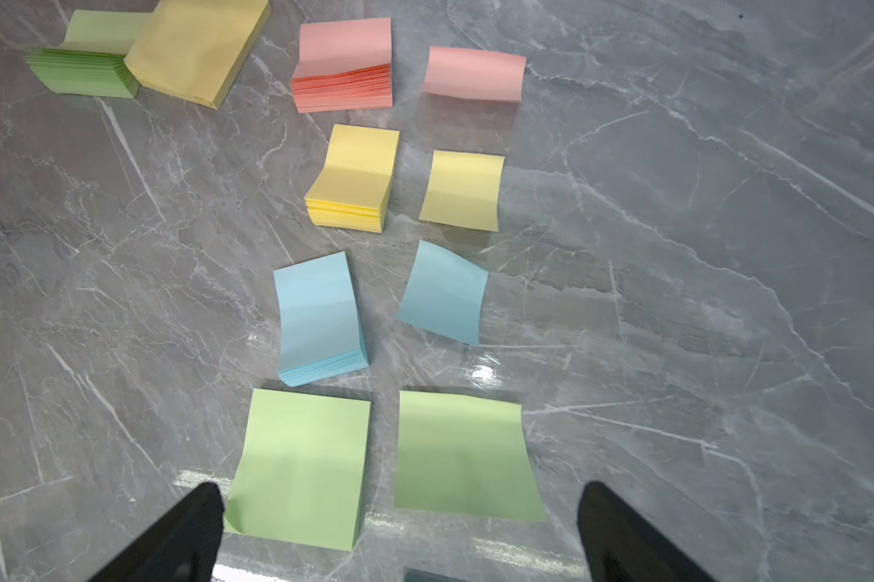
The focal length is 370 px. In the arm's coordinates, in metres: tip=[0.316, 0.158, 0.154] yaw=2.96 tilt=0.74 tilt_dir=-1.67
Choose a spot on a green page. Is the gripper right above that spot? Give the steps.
Green page: pixel (464, 471)
Going straight down, the gripper lands at: (420, 446)
Error right in the image ≈ 0.027 m
Error up in the image ≈ -0.013 m
Image right, in the arm's axes = (cos(yaw), sin(yaw)) = (cos(2.96), sin(2.96)) = (-0.984, 0.181)
Image up, in the arm's axes = (-sin(yaw), cos(yaw)) = (-0.181, -0.984)
Move = error right · image right + error up · image up = 0.027 · (-0.984, 0.181) + (-0.013) · (-0.181, -0.984) = (-0.024, 0.018) m
Goal = tip + move = (0.316, 0.158) + (-0.024, 0.018) = (0.292, 0.176) m
Length of the move = √((-0.024)² + 0.018²) = 0.030 m
Lined up (within 0.02 m)? 0.030 ≥ 0.02, so no
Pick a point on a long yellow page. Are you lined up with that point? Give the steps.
Long yellow page: pixel (205, 24)
Going straight down, the gripper lands at: (420, 446)
Error right in the image ≈ -0.178 m
Error up in the image ≈ 0.308 m
Image right, in the arm's axes = (cos(yaw), sin(yaw)) = (cos(2.96), sin(2.96)) = (-0.984, 0.181)
Image up, in the arm's axes = (-sin(yaw), cos(yaw)) = (-0.181, -0.984)
Move = error right · image right + error up · image up = -0.178 · (-0.984, 0.181) + 0.308 · (-0.181, -0.984) = (0.119, -0.335) m
Goal = tip + move = (0.316, 0.158) + (0.119, -0.335) = (0.435, -0.177) m
Length of the move = √(0.119² + (-0.335)²) = 0.356 m
Lined up (within 0.02 m)? 0.356 ≥ 0.02, so no
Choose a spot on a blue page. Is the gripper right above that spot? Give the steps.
Blue page: pixel (443, 298)
Going straight down, the gripper lands at: (420, 446)
Error right in the image ≈ 0.015 m
Error up in the image ≈ 0.088 m
Image right, in the arm's axes = (cos(yaw), sin(yaw)) = (cos(2.96), sin(2.96)) = (-0.984, 0.181)
Image up, in the arm's axes = (-sin(yaw), cos(yaw)) = (-0.181, -0.984)
Move = error right · image right + error up · image up = 0.015 · (-0.984, 0.181) + 0.088 · (-0.181, -0.984) = (-0.031, -0.084) m
Goal = tip + move = (0.316, 0.158) + (-0.031, -0.084) = (0.285, 0.074) m
Length of the move = √((-0.031)² + (-0.084)²) = 0.090 m
Lined up (within 0.02 m)? 0.090 ≥ 0.02, so no
